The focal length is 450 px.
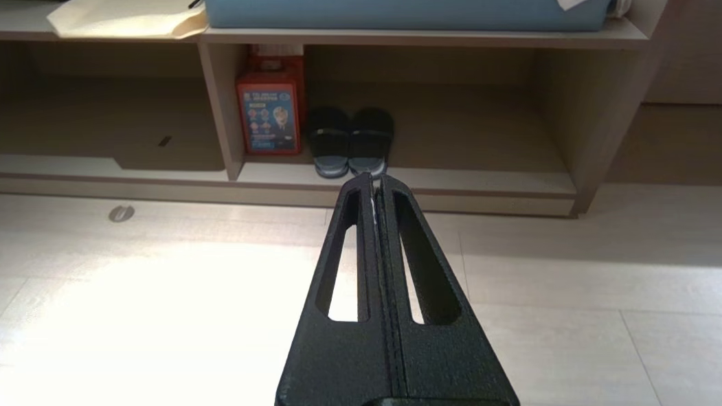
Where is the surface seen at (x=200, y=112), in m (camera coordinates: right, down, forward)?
(-0.453, -0.257, 1.234)

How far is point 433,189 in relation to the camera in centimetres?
103.2

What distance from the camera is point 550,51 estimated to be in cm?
120.0

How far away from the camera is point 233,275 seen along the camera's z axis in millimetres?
925

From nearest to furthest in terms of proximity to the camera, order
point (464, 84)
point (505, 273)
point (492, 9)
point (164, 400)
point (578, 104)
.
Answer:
point (164, 400) < point (492, 9) < point (505, 273) < point (578, 104) < point (464, 84)

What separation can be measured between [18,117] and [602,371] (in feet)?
5.113

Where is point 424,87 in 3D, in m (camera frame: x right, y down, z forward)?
(0.189, -0.349, 1.362)

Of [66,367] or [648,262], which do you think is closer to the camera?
[66,367]

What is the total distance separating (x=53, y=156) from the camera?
1.091 meters

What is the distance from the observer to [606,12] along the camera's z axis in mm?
786

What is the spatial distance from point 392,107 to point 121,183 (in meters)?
0.743

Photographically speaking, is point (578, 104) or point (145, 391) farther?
point (578, 104)

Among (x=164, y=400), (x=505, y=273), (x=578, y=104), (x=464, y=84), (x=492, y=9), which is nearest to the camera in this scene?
(x=164, y=400)

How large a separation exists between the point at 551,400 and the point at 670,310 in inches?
13.24

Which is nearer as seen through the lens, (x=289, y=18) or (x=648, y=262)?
(x=289, y=18)

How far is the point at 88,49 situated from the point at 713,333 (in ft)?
5.636

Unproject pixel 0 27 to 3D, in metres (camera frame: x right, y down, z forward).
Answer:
(-0.692, -0.338, 0.812)

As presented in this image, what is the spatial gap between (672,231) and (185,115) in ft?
4.102

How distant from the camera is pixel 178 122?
1.202 meters

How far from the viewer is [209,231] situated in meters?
1.014

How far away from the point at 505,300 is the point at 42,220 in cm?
106.7

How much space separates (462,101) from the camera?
130.5 cm

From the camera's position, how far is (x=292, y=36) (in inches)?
31.59
